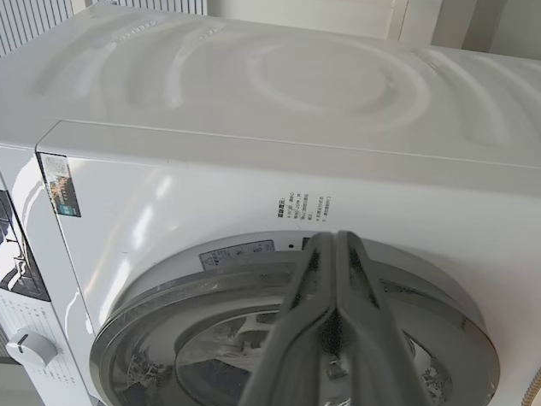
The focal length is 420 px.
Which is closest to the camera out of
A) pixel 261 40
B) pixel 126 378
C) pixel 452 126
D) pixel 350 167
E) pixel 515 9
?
pixel 350 167

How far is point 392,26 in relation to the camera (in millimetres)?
1136

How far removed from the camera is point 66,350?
1.935 feet

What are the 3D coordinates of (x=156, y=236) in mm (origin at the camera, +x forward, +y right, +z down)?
(441, -112, 33)

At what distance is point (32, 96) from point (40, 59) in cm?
10.0

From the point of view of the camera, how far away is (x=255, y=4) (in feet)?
3.95

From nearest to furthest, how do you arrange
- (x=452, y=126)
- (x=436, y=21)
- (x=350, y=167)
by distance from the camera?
(x=350, y=167), (x=452, y=126), (x=436, y=21)

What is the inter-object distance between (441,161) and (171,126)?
270 millimetres

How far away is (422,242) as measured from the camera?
16.04 inches

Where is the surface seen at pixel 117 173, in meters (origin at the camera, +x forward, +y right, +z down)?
(0.398, -0.137, -0.027)

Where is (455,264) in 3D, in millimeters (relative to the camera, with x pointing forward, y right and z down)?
(422, 193, 65)

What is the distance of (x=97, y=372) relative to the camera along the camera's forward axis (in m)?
0.51

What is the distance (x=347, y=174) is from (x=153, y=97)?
23.6 cm

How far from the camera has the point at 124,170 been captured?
0.40m

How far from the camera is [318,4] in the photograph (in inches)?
46.37

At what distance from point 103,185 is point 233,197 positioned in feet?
0.40

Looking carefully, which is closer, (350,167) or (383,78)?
(350,167)

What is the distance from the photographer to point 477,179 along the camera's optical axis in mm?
375

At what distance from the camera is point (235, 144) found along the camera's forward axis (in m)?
0.41

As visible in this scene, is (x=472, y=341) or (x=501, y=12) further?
(x=501, y=12)

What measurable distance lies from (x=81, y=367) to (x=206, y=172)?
385 mm

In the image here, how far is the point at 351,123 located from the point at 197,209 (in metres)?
0.18

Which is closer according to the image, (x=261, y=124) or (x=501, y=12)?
(x=261, y=124)
